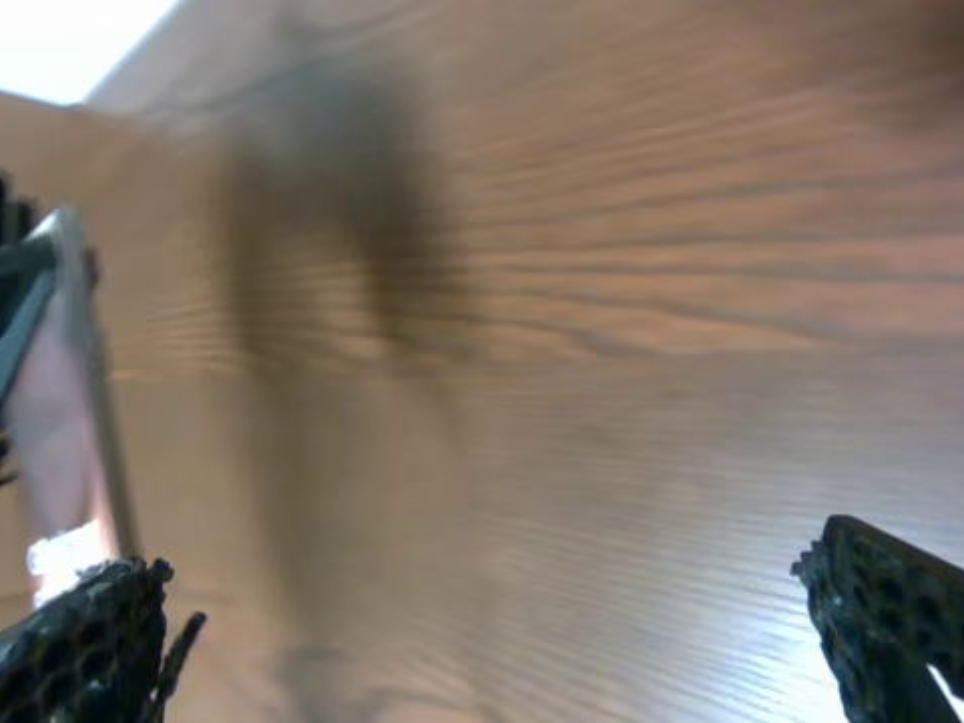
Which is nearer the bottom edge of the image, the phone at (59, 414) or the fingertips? The fingertips
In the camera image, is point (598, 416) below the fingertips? No
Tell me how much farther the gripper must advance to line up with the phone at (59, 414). About 146 millimeters
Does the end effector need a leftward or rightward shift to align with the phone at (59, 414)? Left
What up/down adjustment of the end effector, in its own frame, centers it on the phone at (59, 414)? Down 53 millimeters
